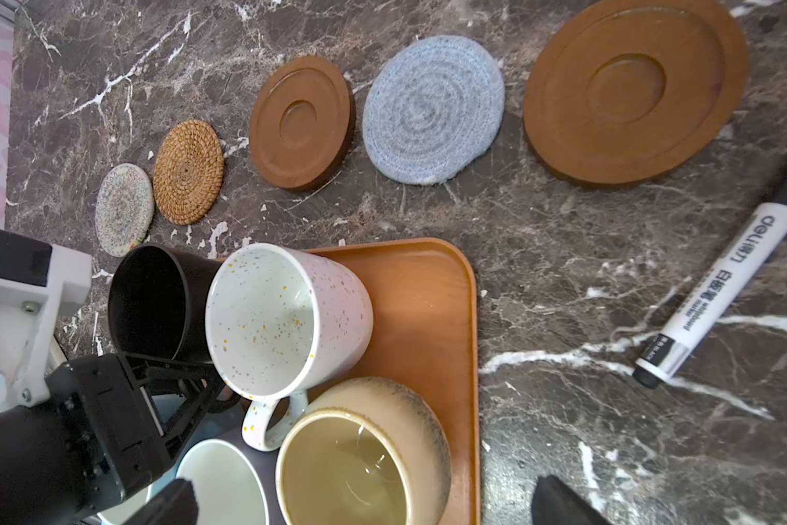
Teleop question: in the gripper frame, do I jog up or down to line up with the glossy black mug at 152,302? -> For pointing at the glossy black mug at 152,302, the required vertical shift in the end effector's frame is down.
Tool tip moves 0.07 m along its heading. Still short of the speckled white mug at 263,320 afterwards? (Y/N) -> Y.
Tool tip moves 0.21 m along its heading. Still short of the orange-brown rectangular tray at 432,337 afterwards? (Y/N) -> N.
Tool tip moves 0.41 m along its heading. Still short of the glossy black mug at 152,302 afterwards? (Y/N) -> N.
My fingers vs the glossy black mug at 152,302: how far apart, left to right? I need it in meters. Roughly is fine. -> Should be 0.18 m left.
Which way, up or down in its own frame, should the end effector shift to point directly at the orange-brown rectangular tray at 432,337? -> It's down.
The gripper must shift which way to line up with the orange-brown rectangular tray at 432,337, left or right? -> I'm going with right.
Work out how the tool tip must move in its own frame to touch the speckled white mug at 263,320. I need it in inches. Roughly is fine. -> Move 3 in left, 2 in down and 7 in forward.
